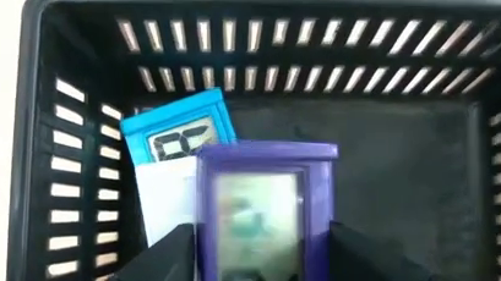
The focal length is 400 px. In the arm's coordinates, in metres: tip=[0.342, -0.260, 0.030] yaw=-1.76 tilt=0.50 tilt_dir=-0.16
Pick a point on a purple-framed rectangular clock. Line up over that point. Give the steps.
Purple-framed rectangular clock: pixel (266, 265)
Where the gripper would land: (268, 247)
Offset right in the picture ~ -0.001 m
Offset up in the picture ~ -0.004 m
Picture right, in the arm's axes = (cos(yaw), sin(yaw)) = (cos(-1.76), sin(-1.76)) = (-0.188, -0.982)
Picture up, in the arm's axes = (-sin(yaw), cos(yaw)) = (0.982, -0.188)
Move = offset right * picture right + offset up * picture up = -0.001 * (-0.188, -0.982) + (-0.004) * (0.982, -0.188) = (-0.004, 0.002) m
Target = tip + move = (0.342, -0.260) + (-0.004, 0.002) = (0.338, -0.258) m
Distance to move = sqrt((-0.004)**2 + 0.002**2) = 0.004 m
Already lined up (within 0.02 m)? 0.004 < 0.02, so yes
